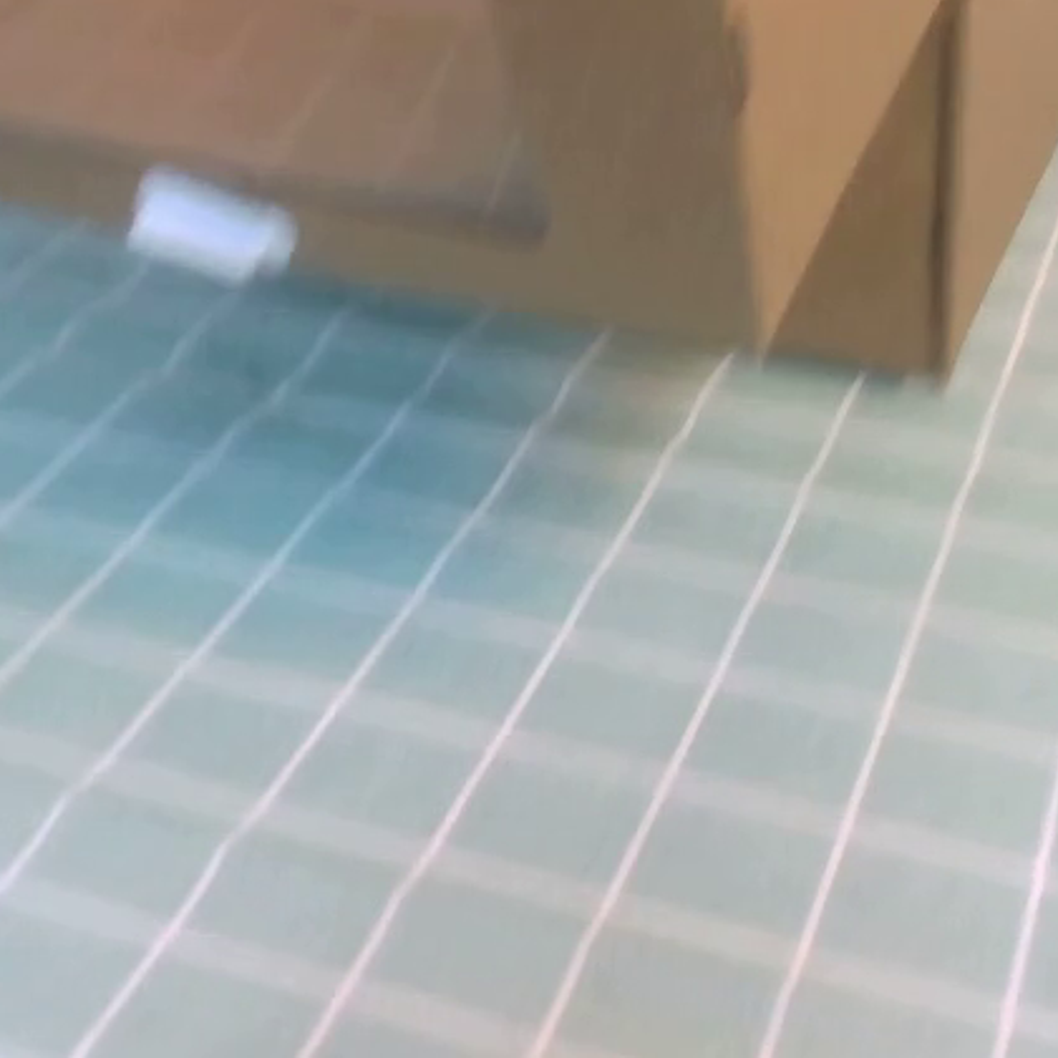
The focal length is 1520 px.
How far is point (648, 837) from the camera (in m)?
0.38
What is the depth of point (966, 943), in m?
0.35
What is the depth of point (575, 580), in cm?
45.2
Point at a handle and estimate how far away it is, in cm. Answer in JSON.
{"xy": [212, 225], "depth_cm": 34.3}
